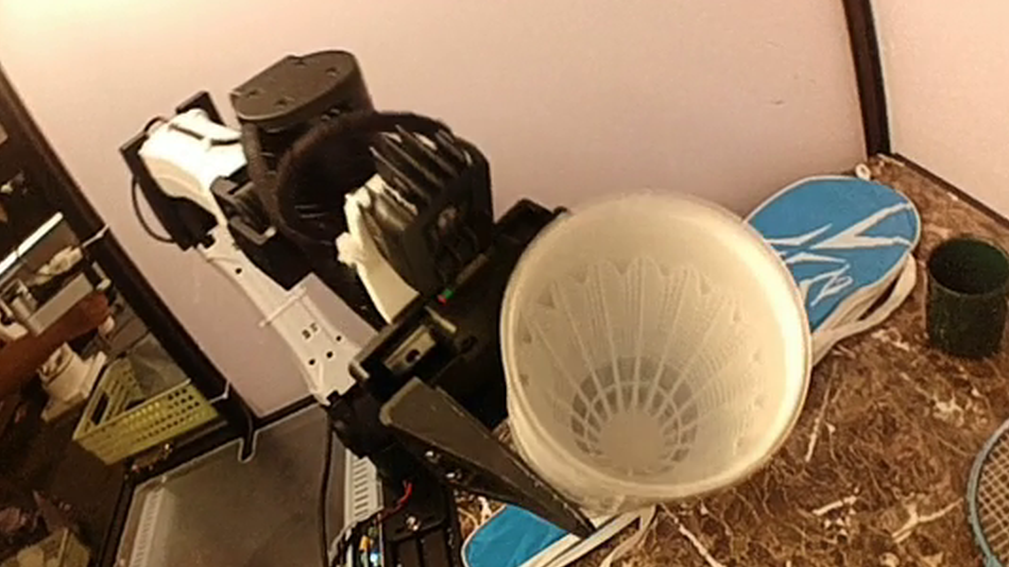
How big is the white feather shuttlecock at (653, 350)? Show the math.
True size ≈ 6.5 cm
Edges: (626, 195), (681, 500)
Apparent size = √((681 - 626)² + (500 - 195)²) = 310 px
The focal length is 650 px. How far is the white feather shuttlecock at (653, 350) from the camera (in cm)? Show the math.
Depth = focal length × true size / apparent size = 650 × 6.5 / 310 = 13.6 cm
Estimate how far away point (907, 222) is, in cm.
64.7
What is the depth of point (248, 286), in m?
0.554
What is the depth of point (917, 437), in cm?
47.9
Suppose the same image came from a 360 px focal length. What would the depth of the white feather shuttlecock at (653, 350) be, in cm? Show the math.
Depth = focal length × true size / apparent size = 360 × 6.5 / 310 = 7.5 cm
